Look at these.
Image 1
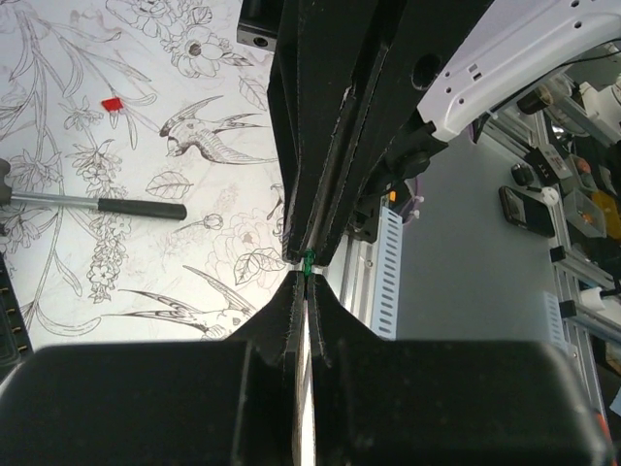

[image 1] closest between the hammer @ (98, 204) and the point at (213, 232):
the hammer @ (98, 204)
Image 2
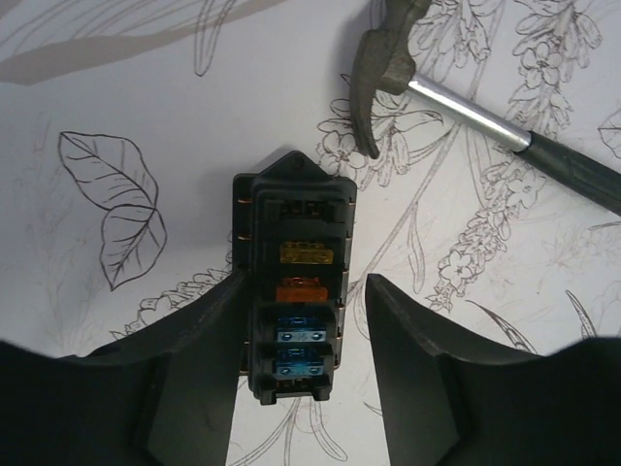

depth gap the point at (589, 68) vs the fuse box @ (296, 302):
3.0 cm
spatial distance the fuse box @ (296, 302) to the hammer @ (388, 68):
9.5 cm
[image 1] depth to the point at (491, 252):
64.2 cm
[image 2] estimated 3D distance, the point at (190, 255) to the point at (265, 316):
4.6 cm
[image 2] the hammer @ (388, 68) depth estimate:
14.2 cm
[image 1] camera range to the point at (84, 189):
36.0 cm
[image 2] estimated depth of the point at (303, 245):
14.1 cm
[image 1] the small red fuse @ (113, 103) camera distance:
40.4 cm
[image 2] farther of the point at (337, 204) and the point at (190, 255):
the point at (190, 255)
